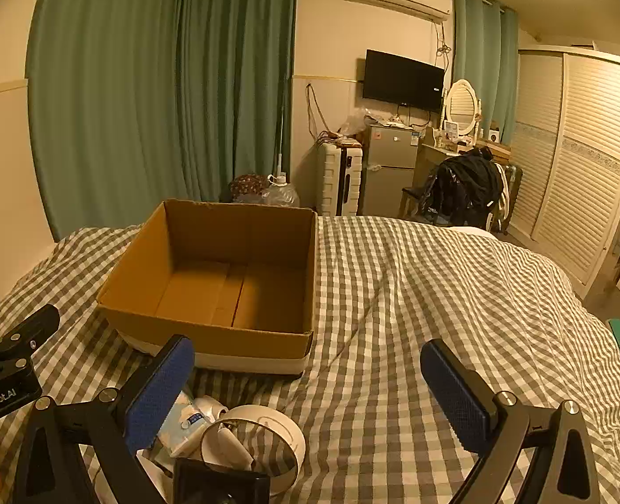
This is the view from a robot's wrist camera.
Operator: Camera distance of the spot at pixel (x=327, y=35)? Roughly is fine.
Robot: 164 centimeters
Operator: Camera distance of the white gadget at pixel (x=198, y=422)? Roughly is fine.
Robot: 19 centimeters
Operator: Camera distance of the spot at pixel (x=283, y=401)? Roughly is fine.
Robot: 25 centimeters
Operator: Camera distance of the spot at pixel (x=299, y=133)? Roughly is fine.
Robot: 202 centimeters
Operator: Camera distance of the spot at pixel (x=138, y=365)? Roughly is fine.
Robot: 26 centimeters
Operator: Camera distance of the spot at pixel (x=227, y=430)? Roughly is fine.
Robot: 20 centimeters
